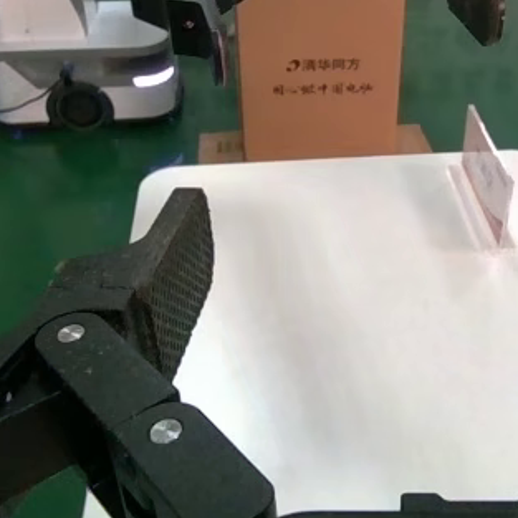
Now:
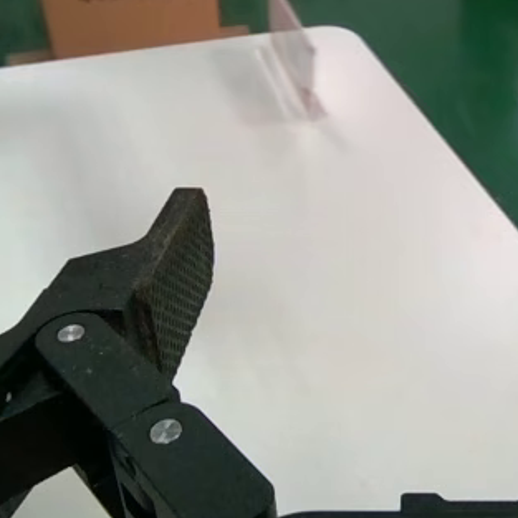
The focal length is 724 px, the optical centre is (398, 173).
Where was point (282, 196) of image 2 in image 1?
[466, 330]
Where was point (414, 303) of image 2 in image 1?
out of view
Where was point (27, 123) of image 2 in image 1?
[229, 221]
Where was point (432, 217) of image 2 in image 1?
out of view
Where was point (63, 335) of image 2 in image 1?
on the gripper
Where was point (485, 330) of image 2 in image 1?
out of view
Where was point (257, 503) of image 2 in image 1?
on the gripper
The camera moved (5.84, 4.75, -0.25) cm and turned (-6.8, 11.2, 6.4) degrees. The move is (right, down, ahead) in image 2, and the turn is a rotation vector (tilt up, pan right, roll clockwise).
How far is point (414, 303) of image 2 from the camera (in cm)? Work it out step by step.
In image 1: out of view, so can't triangulate
Estimated depth ≈ 65.7 cm
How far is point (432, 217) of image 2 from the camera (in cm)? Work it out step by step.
In image 1: out of view, so can't triangulate
Estimated depth ≈ 74.4 cm
